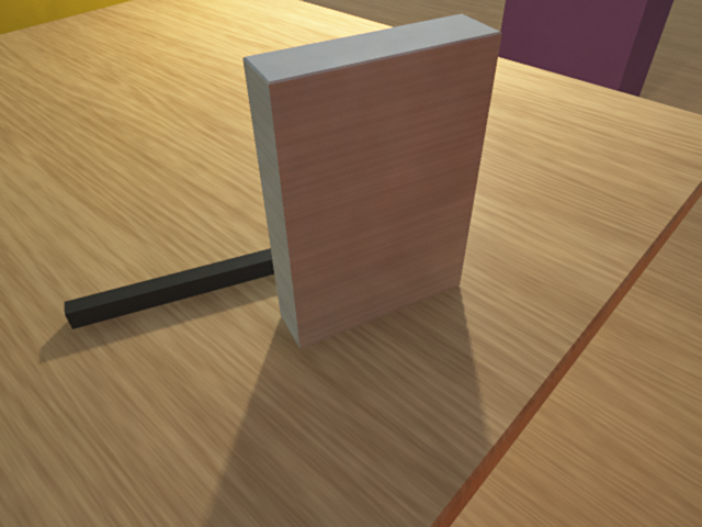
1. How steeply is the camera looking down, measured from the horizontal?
42°.
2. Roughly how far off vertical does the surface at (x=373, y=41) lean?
90°.
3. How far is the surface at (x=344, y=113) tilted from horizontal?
90°.
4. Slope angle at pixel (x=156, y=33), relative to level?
0°.
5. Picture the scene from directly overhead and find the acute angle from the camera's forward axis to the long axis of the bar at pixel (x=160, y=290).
69°.
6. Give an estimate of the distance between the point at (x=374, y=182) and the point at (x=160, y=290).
6 inches.
